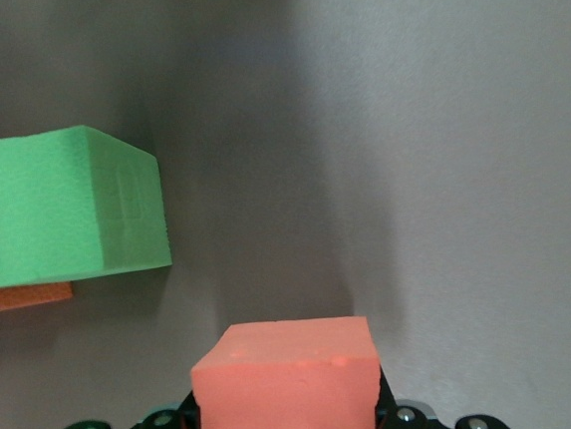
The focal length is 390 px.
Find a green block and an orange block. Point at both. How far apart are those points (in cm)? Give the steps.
Green block: pixel (83, 207), depth ≈ 14.9 cm
Orange block: pixel (286, 389), depth ≈ 12.3 cm
Difference in the image plane ≈ 10.1 cm
Depth difference = 14.9 - 12.3 = 2.6 cm
Straight-line distance = √(difference in the image plane² + depth difference²) = √(10.1² + 2.6²) = 10.4 cm
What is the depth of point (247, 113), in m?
0.209
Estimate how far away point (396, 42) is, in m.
0.203
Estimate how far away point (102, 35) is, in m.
0.217
